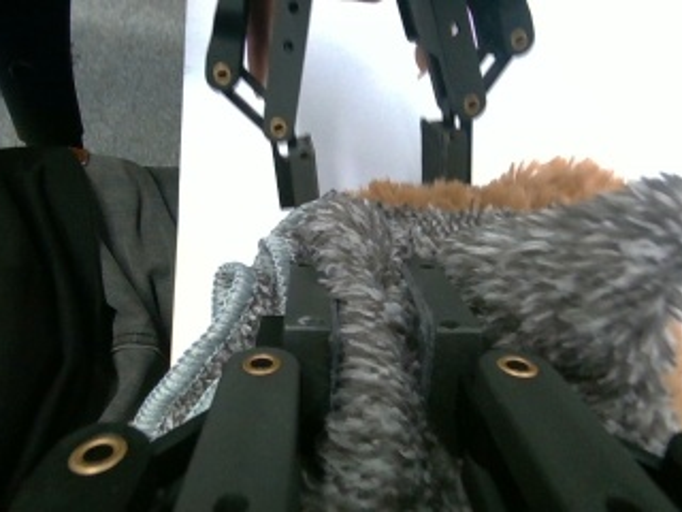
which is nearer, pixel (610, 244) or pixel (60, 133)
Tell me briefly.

Of pixel (610, 244) and pixel (60, 133), the one in front from the camera's view is pixel (610, 244).

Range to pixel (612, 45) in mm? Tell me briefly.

The range from the camera to pixel (612, 45) is 348 mm.

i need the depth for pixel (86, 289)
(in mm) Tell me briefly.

The camera is separated from pixel (86, 289) by 299 mm.

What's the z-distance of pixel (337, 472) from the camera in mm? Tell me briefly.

The distance from the camera to pixel (337, 472) is 73 mm.

